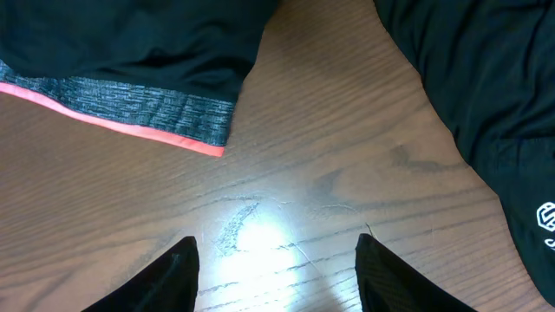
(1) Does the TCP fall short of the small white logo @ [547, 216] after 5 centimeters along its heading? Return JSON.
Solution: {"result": true}
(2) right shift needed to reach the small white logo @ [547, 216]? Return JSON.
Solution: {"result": true}
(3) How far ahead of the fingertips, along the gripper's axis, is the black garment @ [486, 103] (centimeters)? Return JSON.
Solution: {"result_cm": 14.9}
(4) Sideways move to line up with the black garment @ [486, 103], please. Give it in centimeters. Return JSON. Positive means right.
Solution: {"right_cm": 16.8}
